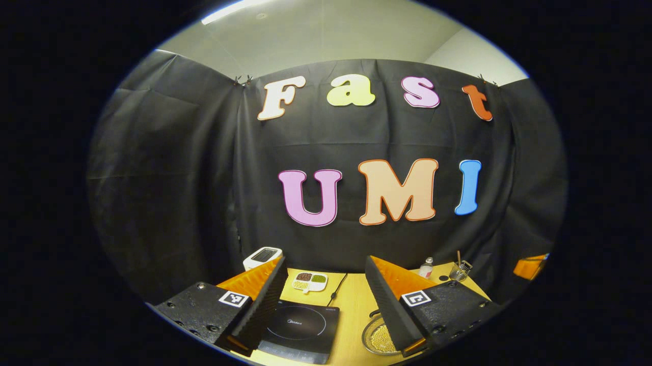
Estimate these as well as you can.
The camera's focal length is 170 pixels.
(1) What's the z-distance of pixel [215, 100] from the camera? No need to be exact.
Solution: Relative to the camera, pixel [215, 100] sits at a depth of 64 centimetres.
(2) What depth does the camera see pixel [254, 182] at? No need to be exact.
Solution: Looking through the camera, pixel [254, 182] is about 76 centimetres away.
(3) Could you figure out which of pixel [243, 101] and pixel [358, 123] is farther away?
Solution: Measured from the camera, the farther of pixel [243, 101] and pixel [358, 123] is pixel [243, 101].
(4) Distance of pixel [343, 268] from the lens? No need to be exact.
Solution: The camera is separated from pixel [343, 268] by 69 centimetres.
